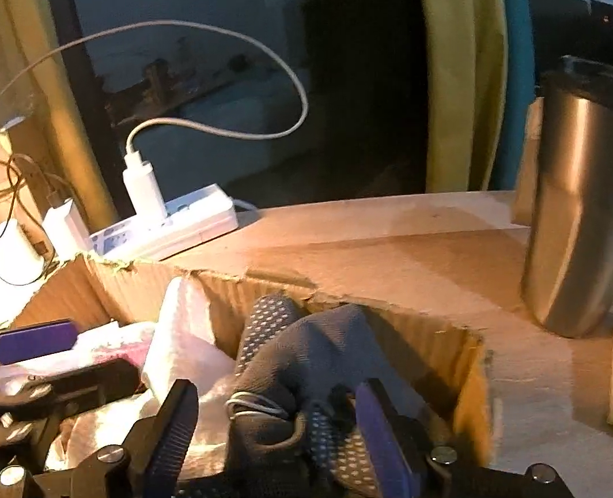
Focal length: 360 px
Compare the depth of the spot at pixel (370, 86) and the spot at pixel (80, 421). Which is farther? The spot at pixel (370, 86)
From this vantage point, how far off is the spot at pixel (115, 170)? 50.7 centimetres
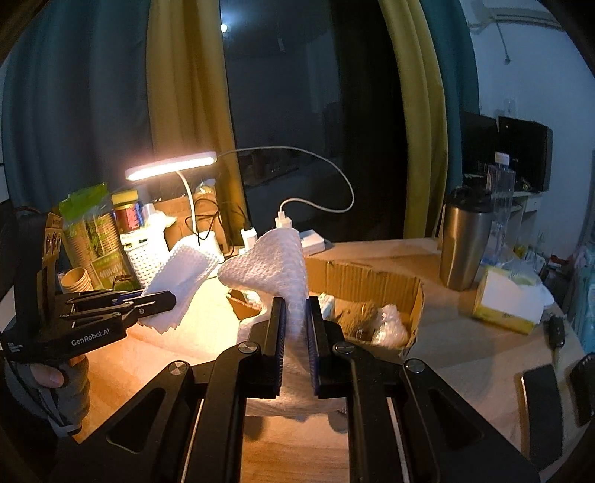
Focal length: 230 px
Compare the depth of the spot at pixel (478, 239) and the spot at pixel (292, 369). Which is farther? The spot at pixel (478, 239)
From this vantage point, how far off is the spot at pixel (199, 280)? 21.2 centimetres
